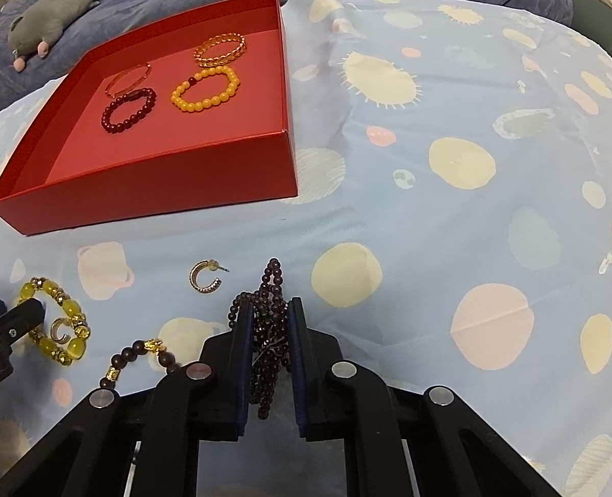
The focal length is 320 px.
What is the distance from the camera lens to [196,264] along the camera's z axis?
16.4cm

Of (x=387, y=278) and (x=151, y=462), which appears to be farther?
(x=387, y=278)

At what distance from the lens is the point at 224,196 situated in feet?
0.566

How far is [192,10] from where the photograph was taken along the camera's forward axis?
250mm

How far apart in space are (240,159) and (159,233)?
7.3cm

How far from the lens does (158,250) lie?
17.1cm

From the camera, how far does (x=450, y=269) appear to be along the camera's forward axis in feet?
0.494

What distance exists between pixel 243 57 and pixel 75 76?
0.656ft

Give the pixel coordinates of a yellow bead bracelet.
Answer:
[58,323]

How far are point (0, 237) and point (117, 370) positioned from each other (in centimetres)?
21.4

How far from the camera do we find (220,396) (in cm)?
7.4

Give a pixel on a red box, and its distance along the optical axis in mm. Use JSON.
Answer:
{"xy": [147, 191], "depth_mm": 161}

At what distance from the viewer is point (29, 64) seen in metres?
0.629

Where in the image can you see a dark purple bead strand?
(270, 328)

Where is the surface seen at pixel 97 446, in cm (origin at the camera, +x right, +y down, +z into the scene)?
(-4.3, 4.4, 4.7)

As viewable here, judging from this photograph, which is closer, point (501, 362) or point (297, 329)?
point (297, 329)

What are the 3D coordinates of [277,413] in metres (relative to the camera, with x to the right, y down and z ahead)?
(-0.011, 0.074, 0.128)

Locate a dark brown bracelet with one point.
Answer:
[133,353]

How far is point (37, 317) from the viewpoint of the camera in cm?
14.7

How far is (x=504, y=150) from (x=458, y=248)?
92mm

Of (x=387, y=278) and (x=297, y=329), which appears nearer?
(x=297, y=329)
